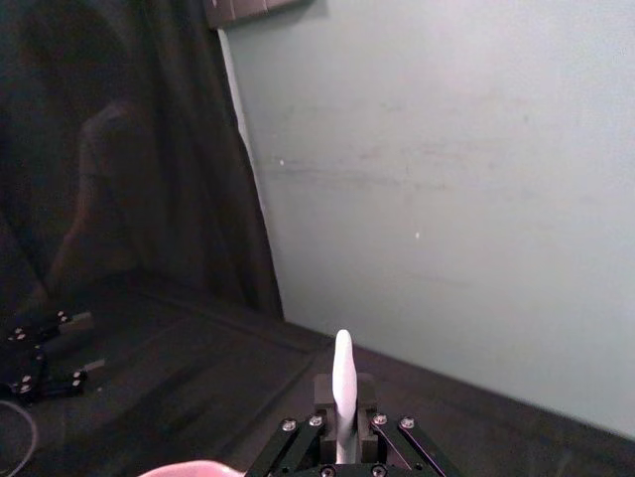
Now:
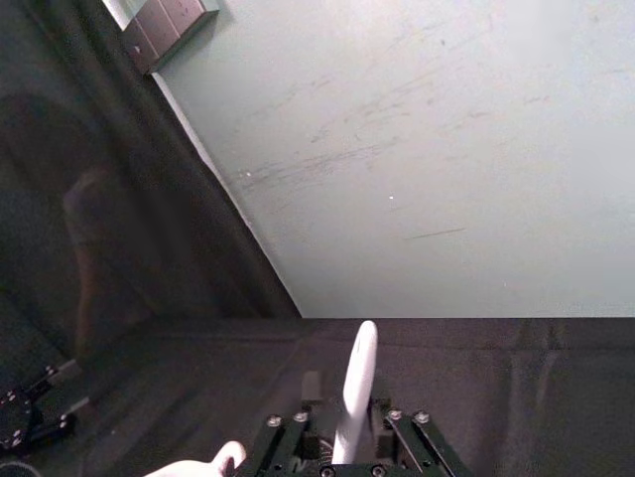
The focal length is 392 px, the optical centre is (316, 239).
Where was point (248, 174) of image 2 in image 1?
[281, 162]
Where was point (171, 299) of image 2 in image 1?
[163, 257]
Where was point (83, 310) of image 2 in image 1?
[74, 243]
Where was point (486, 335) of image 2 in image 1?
[506, 415]
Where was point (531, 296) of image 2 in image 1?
[510, 365]
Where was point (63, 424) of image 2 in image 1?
[75, 383]
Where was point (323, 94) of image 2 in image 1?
[390, 119]
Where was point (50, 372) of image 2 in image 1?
[62, 318]
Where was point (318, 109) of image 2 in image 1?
[379, 130]
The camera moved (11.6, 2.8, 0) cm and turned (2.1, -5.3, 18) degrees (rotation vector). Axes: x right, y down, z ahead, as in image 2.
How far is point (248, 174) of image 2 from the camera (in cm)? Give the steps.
Same point in image 1: (281, 162)
Lens distortion: small
Corrected for the turn = (281, 162) rotated by (-2.1, 5.3, -18) degrees = (297, 186)
Parallax in x = 297 - 248 = 49 px
Pixels from centre = 297 - 316 = -19 px
Depth = (focal length * move right - pixels from centre * move ahead) / parallax = (392 * 11.6 - (-19) * 0) / 49 = (4547.2 - 0) / 49 = 4547.2 / 49 = 92.8 cm
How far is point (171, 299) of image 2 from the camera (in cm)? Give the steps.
Same point in image 1: (163, 257)
Lens distortion: small
Corrected for the turn = (163, 257) rotated by (-2.1, 5.3, -18) degrees = (217, 310)
Parallax in x = 217 - 171 = 46 px
Pixels from centre = 217 - 316 = -99 px
Depth = (focal length * move right - pixels from centre * move ahead) / parallax = (392 * 11.6 - (-99) * 0) / 46 = (4547.2 - 0) / 46 = 4547.2 / 46 = 98.9 cm
